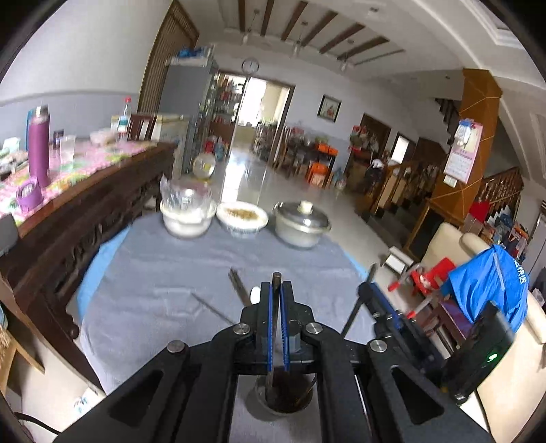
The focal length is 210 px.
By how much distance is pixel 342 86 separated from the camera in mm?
3789

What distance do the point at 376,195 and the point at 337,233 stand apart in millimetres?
1255

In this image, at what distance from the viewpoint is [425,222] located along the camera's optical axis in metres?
1.941

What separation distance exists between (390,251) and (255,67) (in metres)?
4.376

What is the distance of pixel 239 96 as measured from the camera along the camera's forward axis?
381.4 cm

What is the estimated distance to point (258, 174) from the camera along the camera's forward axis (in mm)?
3790

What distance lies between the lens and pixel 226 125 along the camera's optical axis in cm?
411.4

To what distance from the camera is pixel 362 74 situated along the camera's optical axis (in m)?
3.146

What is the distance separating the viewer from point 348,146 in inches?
180.74

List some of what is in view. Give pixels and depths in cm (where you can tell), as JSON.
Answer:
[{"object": "lidded metal pot", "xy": [302, 223], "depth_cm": 68.1}, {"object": "dark chopstick", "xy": [275, 278]}, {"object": "dark wooden sideboard", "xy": [85, 218]}, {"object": "wrapped white bowl", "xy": [187, 218], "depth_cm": 54.9}, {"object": "purple flask", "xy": [38, 150]}, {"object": "thin metal stick", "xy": [212, 308], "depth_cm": 41.6}]

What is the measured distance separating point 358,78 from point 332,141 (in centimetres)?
175.1

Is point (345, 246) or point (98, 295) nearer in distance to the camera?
point (98, 295)

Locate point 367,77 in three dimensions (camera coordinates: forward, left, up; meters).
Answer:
(3.151, -2.003, 3.317)

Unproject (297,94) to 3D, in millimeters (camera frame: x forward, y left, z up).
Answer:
(3885, -547, 3093)

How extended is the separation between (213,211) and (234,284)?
0.805 ft

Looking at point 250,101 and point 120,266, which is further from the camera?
point 250,101

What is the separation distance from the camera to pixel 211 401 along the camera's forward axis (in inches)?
1.81
